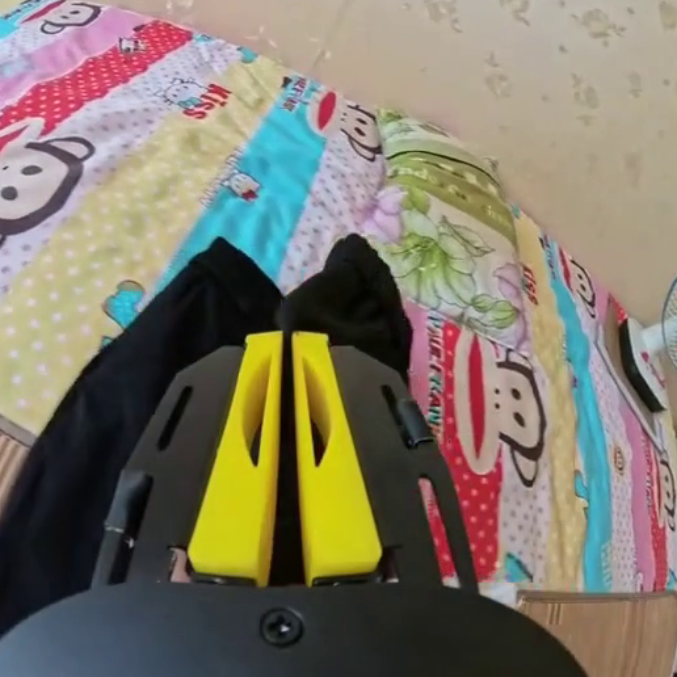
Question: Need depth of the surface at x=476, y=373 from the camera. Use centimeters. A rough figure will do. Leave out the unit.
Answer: 47

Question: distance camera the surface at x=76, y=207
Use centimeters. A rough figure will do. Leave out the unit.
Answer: 30

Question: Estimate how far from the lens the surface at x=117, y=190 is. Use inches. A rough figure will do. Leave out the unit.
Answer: 13

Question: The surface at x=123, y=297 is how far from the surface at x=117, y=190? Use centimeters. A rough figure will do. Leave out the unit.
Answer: 14

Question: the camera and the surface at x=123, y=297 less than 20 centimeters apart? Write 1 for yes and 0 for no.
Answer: 0

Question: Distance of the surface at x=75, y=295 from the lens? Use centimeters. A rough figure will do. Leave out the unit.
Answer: 27

